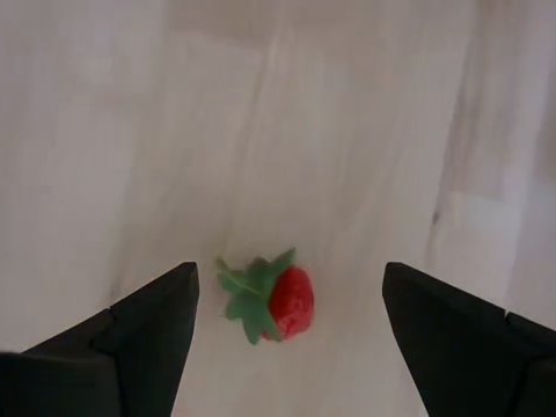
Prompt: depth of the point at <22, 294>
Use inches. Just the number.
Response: 5.7

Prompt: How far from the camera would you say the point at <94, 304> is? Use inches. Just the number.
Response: 6.0

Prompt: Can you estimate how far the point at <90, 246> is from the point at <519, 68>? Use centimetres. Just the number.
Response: 22.3

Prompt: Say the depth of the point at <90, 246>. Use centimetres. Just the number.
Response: 15.1

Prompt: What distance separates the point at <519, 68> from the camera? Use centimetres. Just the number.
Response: 19.9

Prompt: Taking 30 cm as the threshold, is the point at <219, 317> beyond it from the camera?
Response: no

